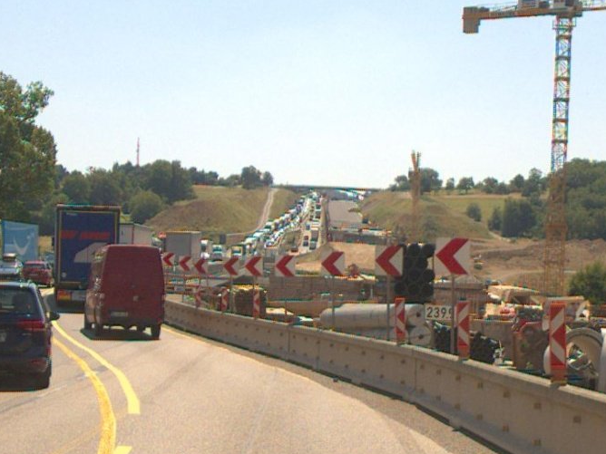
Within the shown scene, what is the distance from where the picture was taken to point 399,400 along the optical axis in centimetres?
2221

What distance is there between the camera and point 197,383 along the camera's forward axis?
2538cm

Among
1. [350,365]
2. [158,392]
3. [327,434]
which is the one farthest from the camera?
[350,365]

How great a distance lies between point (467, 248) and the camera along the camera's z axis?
69.8 ft

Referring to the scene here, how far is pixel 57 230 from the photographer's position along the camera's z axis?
59.4 m

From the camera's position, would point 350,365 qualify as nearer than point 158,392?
No

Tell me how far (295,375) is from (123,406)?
836cm

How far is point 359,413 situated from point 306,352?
38.9ft

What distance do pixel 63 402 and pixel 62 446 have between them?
595cm

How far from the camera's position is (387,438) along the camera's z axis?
16.5m

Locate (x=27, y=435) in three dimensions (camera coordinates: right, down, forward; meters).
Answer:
(-3.02, 2.18, 16.01)

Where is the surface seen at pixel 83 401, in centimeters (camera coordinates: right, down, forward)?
(-314, 238, 2081)

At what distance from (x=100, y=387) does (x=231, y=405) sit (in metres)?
3.96

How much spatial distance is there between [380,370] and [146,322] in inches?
750

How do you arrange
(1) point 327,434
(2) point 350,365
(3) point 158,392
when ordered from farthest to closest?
(2) point 350,365, (3) point 158,392, (1) point 327,434

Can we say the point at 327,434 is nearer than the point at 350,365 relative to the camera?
Yes

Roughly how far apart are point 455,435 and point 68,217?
4457 cm

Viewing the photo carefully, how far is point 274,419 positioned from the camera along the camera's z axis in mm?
18461

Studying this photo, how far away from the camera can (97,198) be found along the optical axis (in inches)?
2351

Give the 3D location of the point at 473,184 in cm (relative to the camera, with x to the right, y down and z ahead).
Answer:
(247, -59, 2132)

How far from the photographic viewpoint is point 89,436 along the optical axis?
1595 cm

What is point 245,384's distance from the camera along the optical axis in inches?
1004
